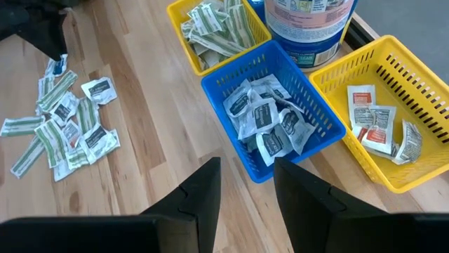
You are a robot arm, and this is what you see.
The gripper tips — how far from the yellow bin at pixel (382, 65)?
28.0 centimetres

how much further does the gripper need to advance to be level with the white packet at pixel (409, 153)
13.4 centimetres

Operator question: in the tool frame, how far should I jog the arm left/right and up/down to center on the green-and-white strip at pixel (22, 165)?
Left: 35.6 centimetres, down: 13.7 centimetres

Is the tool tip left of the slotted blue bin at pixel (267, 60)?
Yes

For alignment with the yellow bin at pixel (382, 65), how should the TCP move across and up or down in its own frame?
Right: 18.9 centimetres, up: 2.7 centimetres

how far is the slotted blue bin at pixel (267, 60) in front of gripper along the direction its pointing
23.1 centimetres

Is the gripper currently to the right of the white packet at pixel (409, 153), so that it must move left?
No

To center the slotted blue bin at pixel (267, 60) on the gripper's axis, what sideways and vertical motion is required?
Right: 4.3 centimetres, up: 3.0 centimetres

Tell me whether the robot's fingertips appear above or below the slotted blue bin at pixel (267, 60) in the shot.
Below

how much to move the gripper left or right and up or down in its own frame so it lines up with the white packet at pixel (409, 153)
Right: 19.7 centimetres, down: 6.4 centimetres

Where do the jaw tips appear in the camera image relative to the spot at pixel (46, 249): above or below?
Above

